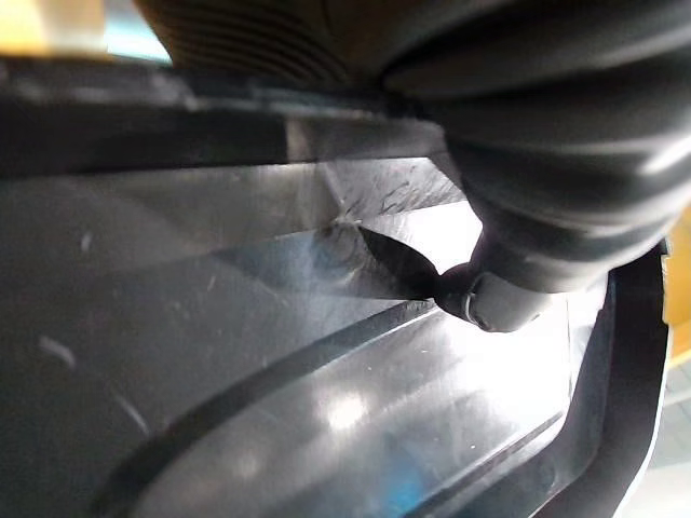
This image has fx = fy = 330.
How far from the point at (368, 458) is the point at (425, 340) in centimeters? Round it.
Answer:
4
how far apart the point at (460, 459) and the point at (375, 363)
(in centimeters) Round it.
Answer:
5
Please determine how far apart the point at (336, 202) and the point at (552, 477) are. (in centimeters) Round it.
Answer:
16
